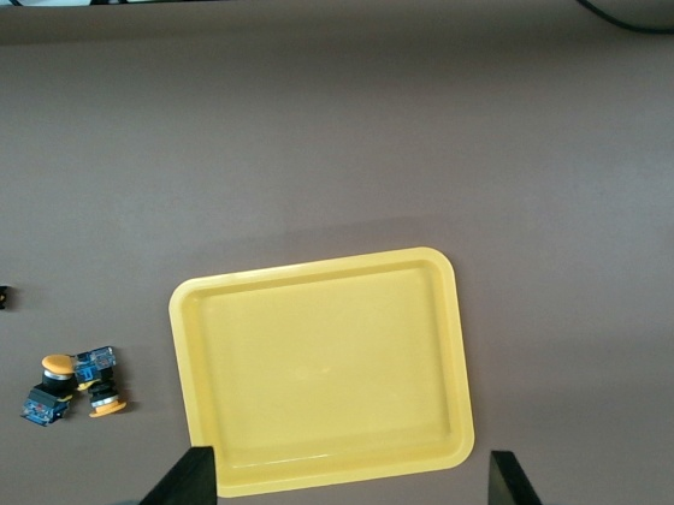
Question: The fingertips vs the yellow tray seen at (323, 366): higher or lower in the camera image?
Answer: lower

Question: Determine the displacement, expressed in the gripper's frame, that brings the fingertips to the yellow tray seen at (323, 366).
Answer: 6.5 cm to the left, 8.0 cm down, 40.0 cm forward

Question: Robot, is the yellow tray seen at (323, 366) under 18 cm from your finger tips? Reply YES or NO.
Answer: NO

